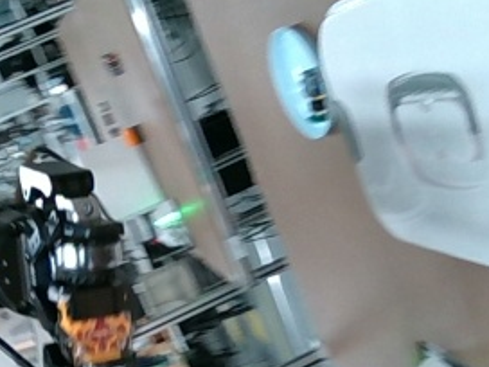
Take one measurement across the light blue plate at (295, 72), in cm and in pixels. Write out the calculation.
Real span ≈ 17.9 cm
Opposite edges: (285, 28), (311, 136)
Span in the image = √((311 - 285)² + (136 - 28)²) = 111 px
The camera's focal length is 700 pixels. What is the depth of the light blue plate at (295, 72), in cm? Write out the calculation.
Distance = focal length × real span / span in the image = 700 × 17.9 / 111 = 112.9 cm
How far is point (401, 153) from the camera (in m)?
0.613
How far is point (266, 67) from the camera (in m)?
1.256
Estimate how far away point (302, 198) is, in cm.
138.6
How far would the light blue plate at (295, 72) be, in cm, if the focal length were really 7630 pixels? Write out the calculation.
Distance = focal length × real span / span in the image = 7630 × 17.9 / 111 = 1230.4 cm
